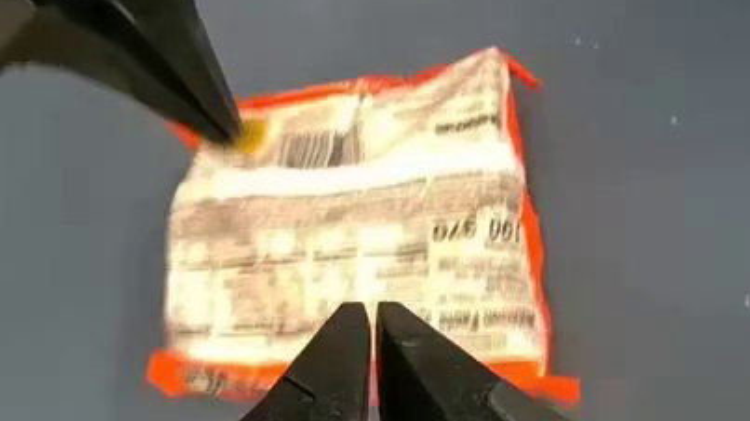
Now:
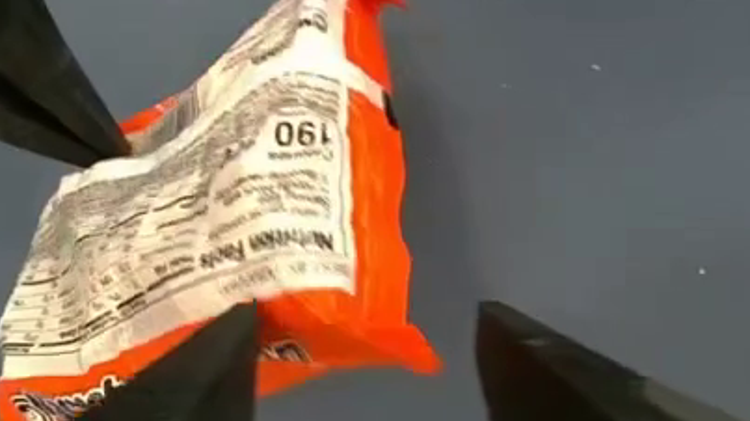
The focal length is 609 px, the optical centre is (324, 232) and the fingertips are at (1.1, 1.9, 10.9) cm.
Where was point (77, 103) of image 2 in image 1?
[207, 79]
